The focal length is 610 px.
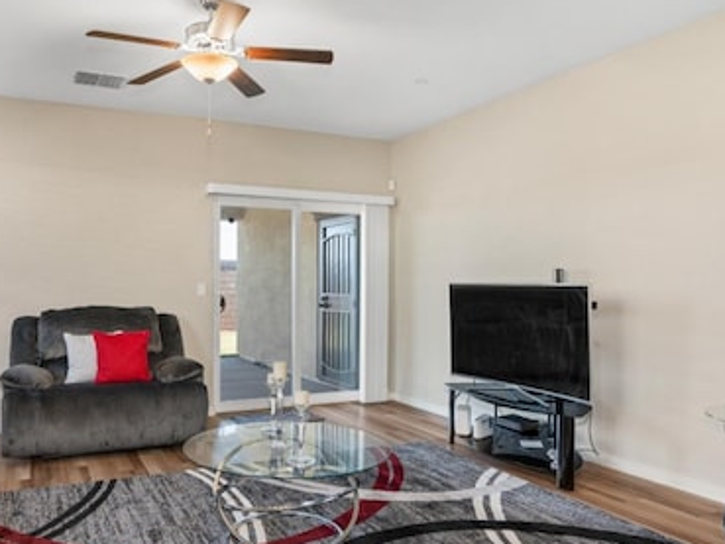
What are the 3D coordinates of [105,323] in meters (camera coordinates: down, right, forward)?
(0.41, -2.07, 4.70)

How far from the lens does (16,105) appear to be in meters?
4.80

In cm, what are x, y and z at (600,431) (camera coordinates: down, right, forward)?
(110, 161, 445)

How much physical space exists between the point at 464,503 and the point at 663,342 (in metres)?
1.63

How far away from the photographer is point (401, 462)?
428 centimetres

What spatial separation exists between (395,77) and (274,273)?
2.34m

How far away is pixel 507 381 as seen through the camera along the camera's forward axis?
4.51m

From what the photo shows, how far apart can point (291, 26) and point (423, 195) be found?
113 inches

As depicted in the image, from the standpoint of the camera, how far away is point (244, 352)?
5909 mm

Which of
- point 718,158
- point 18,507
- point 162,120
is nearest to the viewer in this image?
point 18,507

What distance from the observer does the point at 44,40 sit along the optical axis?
3651 mm

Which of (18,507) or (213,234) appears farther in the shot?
(213,234)

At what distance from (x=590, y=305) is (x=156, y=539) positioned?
2.96 metres

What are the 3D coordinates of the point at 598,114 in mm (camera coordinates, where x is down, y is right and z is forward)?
(-1083, 1600, 4482)

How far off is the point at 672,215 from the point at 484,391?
1671 millimetres

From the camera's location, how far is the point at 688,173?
3.95 m

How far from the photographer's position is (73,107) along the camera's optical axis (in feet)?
16.5

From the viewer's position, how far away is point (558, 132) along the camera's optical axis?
15.7 ft

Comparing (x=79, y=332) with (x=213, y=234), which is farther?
(x=213, y=234)

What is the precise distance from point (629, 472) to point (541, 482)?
2.17 feet

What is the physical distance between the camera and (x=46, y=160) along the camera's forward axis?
491 centimetres

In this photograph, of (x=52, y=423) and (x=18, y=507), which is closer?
(x=18, y=507)

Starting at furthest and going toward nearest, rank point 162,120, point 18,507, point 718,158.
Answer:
point 162,120, point 718,158, point 18,507
